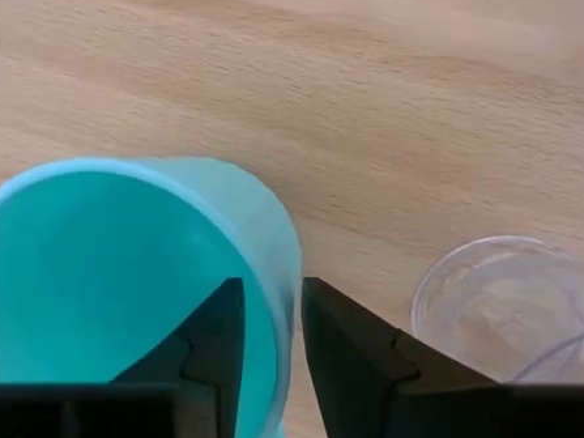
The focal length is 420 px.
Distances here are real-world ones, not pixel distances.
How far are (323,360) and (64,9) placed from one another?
6.97 inches

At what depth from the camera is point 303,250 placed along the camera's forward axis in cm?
18.0

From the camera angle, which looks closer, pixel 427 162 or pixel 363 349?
pixel 363 349

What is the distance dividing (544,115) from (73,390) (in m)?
0.18

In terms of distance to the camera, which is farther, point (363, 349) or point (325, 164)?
point (325, 164)

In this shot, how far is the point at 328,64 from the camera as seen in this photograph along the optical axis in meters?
0.17

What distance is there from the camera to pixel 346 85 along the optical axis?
16.8cm

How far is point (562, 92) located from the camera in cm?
16.3

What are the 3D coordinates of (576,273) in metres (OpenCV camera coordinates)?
(0.106, 0.021, 0.173)

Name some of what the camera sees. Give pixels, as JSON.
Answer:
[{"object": "small clear cup", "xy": [516, 303]}, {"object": "bright cyan mug", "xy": [118, 290]}]

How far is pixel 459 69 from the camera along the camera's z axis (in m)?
0.16

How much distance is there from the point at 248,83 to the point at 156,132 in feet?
0.15

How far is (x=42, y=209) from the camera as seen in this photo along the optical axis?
112 mm

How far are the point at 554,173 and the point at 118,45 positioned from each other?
17.8 cm

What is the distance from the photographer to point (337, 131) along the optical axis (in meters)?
0.17

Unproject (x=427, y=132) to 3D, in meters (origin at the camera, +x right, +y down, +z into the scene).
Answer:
(0.051, -0.033, 0.168)

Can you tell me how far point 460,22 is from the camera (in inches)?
6.36
